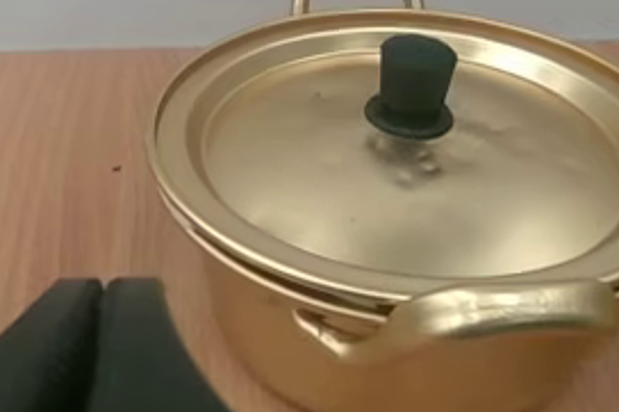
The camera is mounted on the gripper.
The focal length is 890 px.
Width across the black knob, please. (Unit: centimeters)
2.1cm

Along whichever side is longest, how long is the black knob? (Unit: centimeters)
3.2cm

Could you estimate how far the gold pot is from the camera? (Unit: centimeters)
20.7cm

